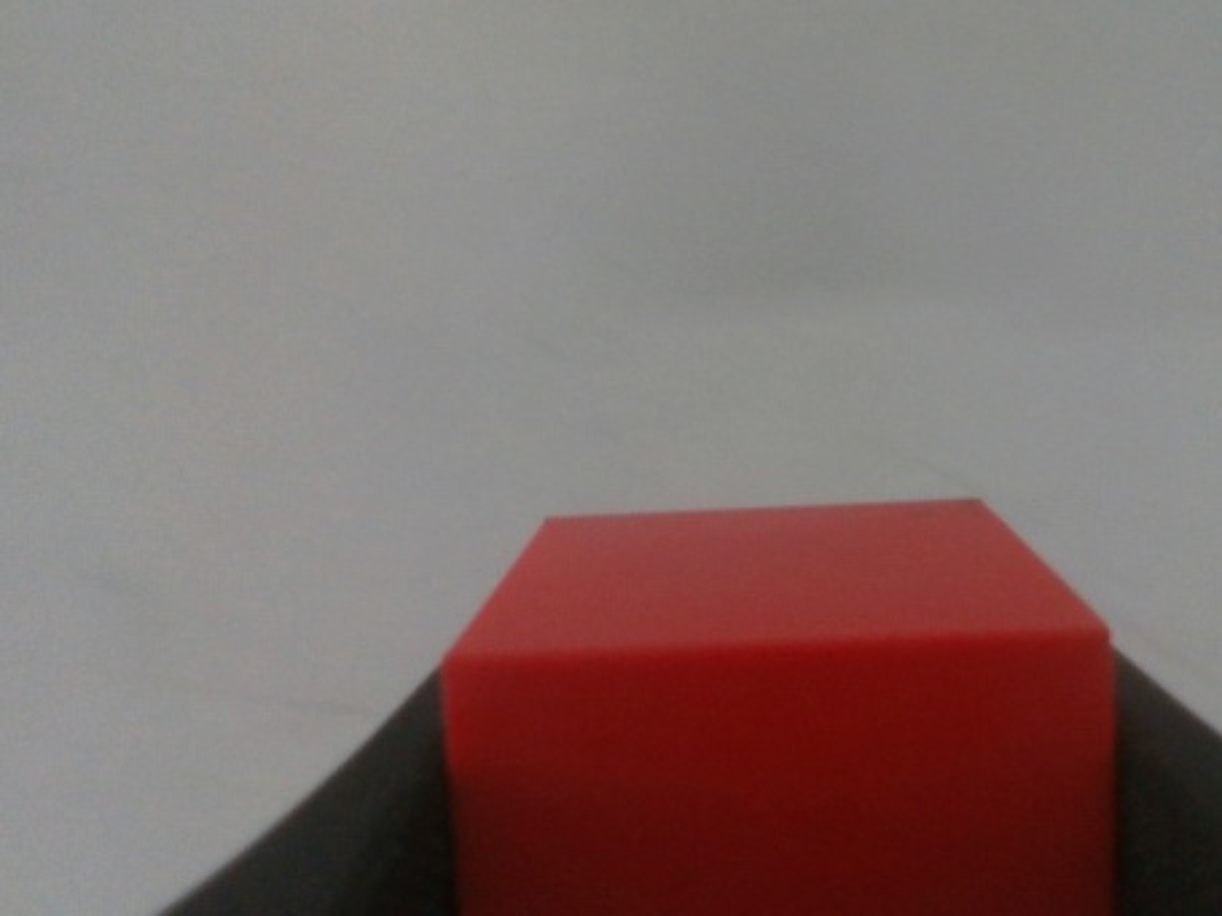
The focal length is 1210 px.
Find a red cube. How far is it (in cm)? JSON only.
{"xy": [780, 710], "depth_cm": 9.4}
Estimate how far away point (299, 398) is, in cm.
21.8
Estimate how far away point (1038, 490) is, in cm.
23.2
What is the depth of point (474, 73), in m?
0.221
